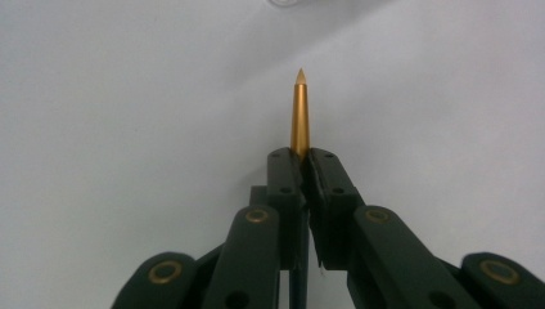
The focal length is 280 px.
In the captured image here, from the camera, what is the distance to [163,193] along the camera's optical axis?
0.124 m

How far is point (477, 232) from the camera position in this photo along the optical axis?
0.148 m

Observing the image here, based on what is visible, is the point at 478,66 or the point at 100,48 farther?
the point at 478,66

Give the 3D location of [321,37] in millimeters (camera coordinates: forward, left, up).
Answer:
(130, -24, 54)

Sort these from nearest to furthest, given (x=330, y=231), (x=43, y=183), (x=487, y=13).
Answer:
(x=330, y=231), (x=43, y=183), (x=487, y=13)

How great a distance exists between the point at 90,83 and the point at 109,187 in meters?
0.045

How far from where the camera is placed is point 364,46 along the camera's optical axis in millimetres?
134

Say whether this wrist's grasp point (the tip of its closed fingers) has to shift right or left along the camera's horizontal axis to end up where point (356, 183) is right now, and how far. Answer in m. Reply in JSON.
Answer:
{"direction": "right", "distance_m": 0.031}

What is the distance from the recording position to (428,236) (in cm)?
14.4

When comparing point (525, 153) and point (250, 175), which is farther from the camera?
point (525, 153)

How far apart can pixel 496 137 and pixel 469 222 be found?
47mm

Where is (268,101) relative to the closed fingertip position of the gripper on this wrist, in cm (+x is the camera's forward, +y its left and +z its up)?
(1.6, 1.3, 3.1)

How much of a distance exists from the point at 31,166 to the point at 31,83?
0.035 m

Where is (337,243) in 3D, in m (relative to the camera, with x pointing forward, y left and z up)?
(0.070, -0.016, -0.023)

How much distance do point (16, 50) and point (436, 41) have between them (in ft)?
0.621

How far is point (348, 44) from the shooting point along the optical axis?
0.435 ft

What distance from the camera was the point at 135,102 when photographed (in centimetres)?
12.0

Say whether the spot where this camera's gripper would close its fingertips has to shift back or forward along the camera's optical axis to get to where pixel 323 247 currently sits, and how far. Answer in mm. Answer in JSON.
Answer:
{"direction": "back", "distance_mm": 43}

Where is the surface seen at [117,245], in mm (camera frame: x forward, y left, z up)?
(122, 68, -40)

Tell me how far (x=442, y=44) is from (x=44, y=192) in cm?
19.8

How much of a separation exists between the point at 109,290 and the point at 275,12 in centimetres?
14.5

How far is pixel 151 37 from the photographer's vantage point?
0.120m

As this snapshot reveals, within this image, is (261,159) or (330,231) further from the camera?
(261,159)

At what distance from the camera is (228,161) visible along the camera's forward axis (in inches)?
5.00

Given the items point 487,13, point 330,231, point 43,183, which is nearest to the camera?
point 330,231

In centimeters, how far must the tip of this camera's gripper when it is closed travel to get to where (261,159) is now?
2.3

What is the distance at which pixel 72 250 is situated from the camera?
119 millimetres
